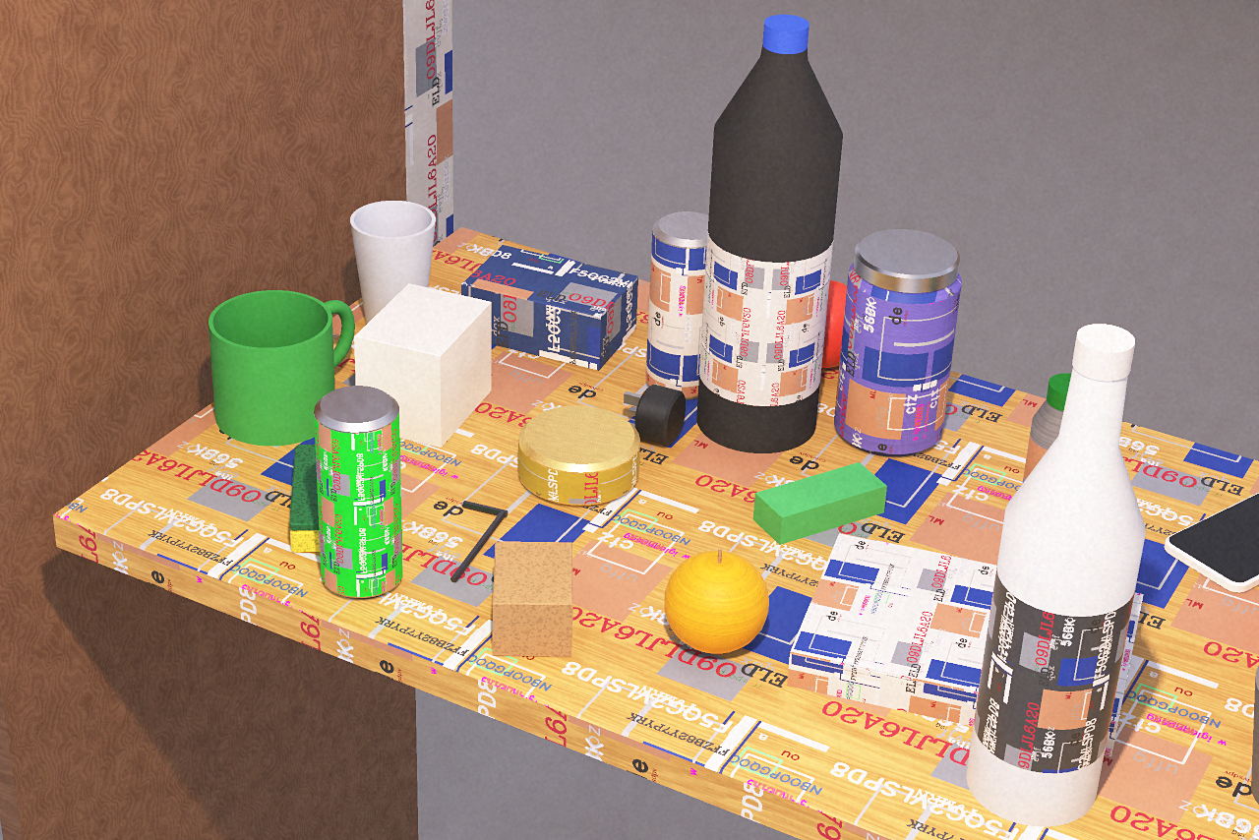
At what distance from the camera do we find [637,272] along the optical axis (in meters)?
3.51

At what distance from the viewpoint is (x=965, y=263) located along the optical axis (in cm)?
358.0

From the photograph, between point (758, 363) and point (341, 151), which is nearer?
point (758, 363)

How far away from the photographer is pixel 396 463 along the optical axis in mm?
1419

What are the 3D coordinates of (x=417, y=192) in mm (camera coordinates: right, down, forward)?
(-294, -316, 3136)

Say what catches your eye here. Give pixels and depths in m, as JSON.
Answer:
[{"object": "can", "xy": [359, 491], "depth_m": 1.409}]

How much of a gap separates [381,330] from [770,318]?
27.6cm

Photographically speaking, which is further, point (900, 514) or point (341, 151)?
point (341, 151)

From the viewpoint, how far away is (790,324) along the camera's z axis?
1.57 meters

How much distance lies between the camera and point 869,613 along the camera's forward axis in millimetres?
1421

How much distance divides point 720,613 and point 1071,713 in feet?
0.77

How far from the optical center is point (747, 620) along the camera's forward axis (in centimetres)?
139.2

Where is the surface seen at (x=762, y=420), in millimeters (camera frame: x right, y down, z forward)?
(95, 0, 1609)

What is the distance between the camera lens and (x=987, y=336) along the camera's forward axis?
11.089 ft

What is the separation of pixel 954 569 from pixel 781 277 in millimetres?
237

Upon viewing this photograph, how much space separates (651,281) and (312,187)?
12.81 inches

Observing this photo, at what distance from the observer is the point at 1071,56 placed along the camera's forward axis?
14.185 ft
